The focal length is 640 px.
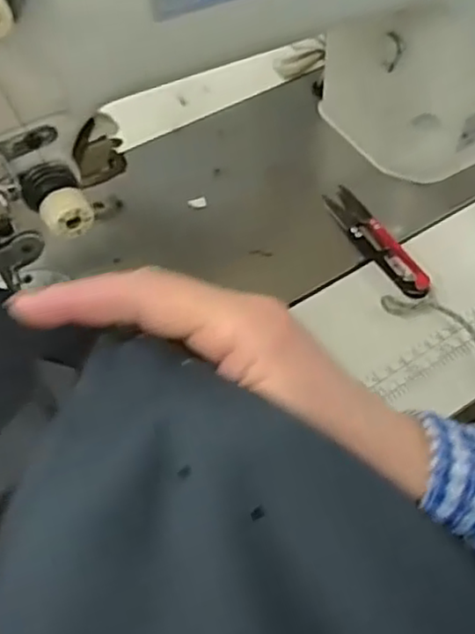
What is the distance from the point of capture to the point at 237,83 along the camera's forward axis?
52.3 centimetres

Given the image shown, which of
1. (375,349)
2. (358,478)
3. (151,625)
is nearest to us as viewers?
(358,478)

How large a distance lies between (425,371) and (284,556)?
0.595 ft

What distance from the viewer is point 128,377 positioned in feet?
0.783

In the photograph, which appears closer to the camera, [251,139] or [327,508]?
[327,508]

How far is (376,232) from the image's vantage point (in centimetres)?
43.2

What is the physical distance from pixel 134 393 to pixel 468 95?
1.037ft

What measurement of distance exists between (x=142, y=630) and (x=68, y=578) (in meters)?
0.037

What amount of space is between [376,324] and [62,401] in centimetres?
20.8

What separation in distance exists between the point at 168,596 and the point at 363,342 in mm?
197

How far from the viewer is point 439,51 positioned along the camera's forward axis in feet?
1.261

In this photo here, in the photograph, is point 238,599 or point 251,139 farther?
point 251,139

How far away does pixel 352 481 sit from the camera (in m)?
0.221

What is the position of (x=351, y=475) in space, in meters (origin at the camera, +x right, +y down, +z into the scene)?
(0.040, 0.055, 0.220)

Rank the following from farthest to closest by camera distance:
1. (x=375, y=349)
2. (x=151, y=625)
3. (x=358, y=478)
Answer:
(x=375, y=349)
(x=151, y=625)
(x=358, y=478)

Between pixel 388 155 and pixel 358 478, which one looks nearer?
pixel 358 478

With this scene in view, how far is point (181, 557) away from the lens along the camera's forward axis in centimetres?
23.9

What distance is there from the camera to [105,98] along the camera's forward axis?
28.6 centimetres

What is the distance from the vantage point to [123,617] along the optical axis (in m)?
0.244

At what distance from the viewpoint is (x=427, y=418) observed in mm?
246

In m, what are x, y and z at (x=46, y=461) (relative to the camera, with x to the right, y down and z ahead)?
(-0.070, 0.054, 0.242)

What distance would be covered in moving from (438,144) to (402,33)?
0.278 feet

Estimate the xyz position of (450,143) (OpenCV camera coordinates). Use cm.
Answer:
(15.1, -12.2, 44.6)
